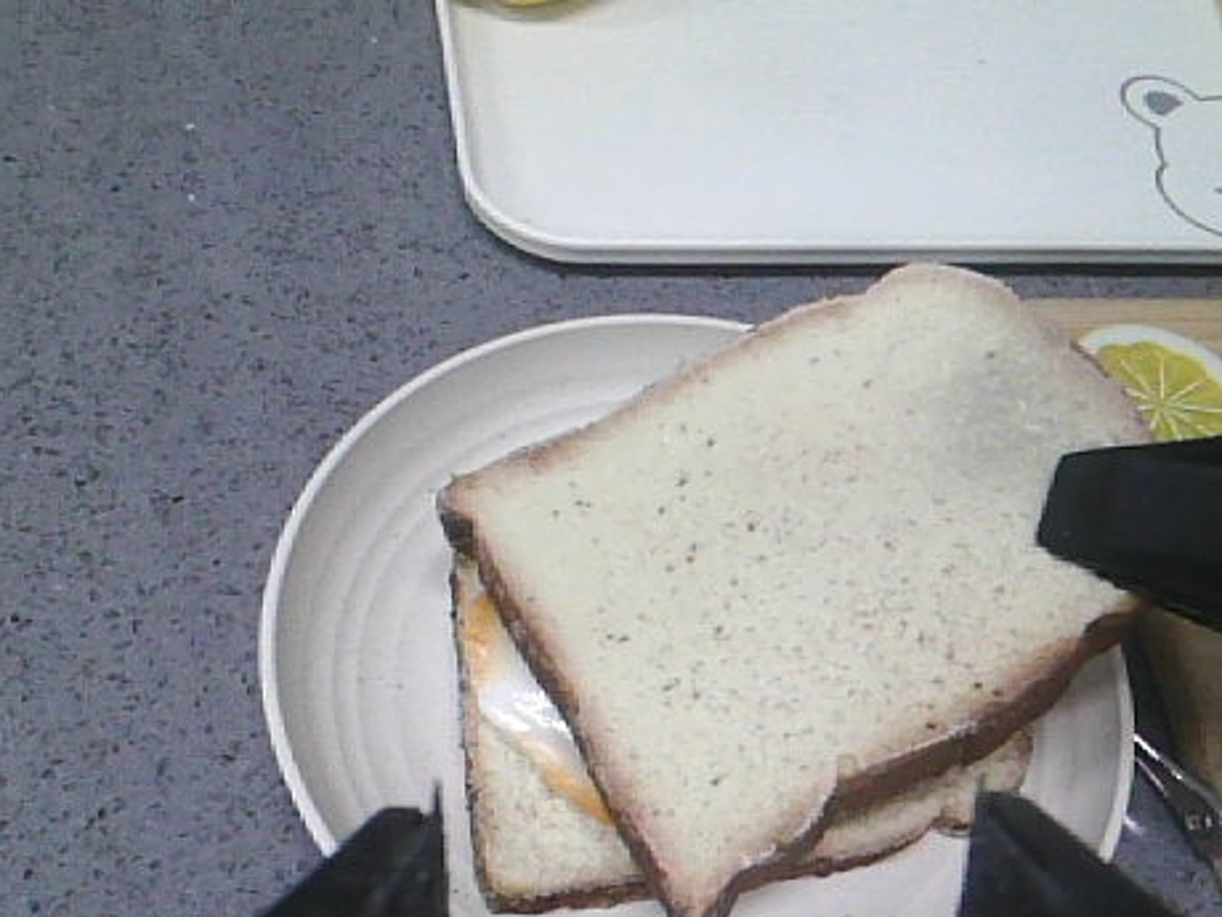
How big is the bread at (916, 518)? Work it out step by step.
Physical size ≈ 14.3 cm
Edge pixels: (565, 717), (1125, 400)
Apparent size = √((1125 - 565)² + (717 - 400)²) = 643 px
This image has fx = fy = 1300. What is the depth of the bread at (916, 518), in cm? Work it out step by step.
Depth = focal length × physical size / apparent size = 1300 × 14.3 / 643 = 28.9 cm
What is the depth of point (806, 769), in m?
0.26
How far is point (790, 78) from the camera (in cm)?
47.0
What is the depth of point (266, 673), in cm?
26.9
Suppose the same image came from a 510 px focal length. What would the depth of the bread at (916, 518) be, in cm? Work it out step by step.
Depth = focal length × physical size / apparent size = 510 × 14.3 / 643 = 11.3 cm
